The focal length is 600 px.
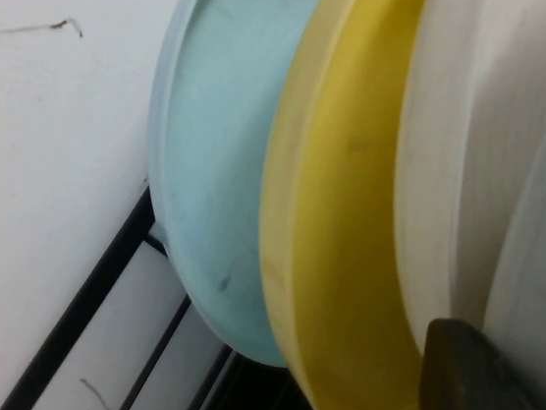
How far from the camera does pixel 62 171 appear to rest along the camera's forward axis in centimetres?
23.1

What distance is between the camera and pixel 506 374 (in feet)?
0.300

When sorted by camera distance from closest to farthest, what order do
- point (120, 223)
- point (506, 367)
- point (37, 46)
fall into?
point (506, 367), point (37, 46), point (120, 223)

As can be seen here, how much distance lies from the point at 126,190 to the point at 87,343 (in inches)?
3.12

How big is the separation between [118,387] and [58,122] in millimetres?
149

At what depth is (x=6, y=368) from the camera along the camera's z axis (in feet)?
0.806

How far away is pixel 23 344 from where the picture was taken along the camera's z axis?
24.8 cm

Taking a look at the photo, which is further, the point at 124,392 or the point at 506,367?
the point at 124,392

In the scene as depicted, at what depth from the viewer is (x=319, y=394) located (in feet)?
0.520

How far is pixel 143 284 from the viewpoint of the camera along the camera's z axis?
29.2cm

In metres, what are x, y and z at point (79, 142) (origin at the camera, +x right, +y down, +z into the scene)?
(-0.075, -0.024, 0.232)

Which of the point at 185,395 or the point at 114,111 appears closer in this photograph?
the point at 114,111

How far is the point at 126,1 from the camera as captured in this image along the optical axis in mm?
229

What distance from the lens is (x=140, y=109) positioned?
9.78 inches

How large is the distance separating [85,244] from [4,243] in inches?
1.44

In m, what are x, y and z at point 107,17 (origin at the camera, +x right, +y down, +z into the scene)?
(-0.062, -0.070, 0.225)

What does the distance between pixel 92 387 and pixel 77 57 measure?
0.161 meters
